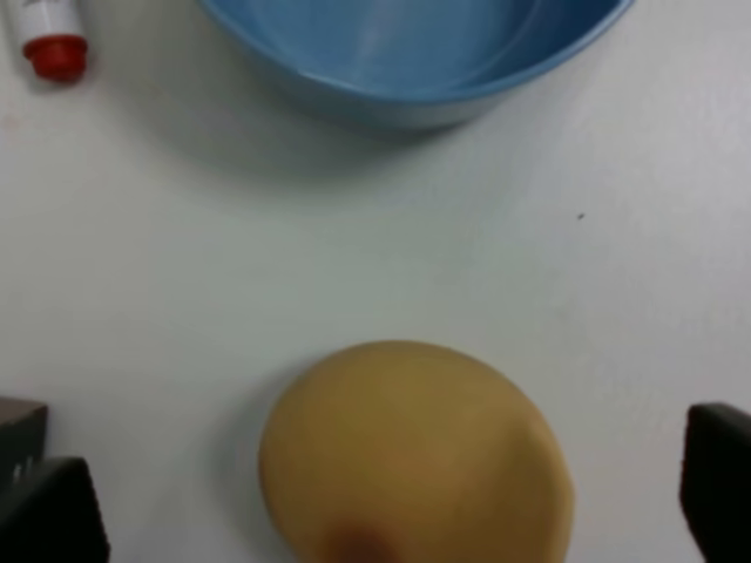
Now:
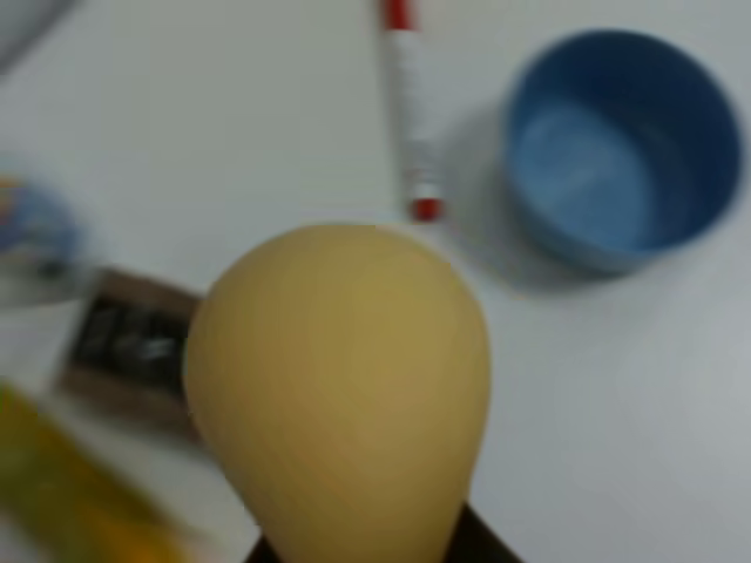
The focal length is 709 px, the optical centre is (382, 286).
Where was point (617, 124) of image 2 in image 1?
out of view
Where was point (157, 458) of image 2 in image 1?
out of view
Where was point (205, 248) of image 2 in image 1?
out of view
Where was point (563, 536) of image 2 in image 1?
out of view
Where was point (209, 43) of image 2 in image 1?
out of view
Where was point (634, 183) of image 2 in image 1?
out of view
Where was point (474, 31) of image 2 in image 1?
out of view
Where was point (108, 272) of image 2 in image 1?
out of view
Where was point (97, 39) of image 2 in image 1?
out of view
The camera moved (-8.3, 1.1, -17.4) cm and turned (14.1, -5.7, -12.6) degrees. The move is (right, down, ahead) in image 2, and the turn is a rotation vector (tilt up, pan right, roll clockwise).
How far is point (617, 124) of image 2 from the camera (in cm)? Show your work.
Same point in image 1: out of view, so can't triangulate
Depth ≈ 40.8 cm
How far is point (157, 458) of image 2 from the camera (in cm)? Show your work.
Same point in image 1: out of view, so can't triangulate
Depth ≈ 36.0 cm
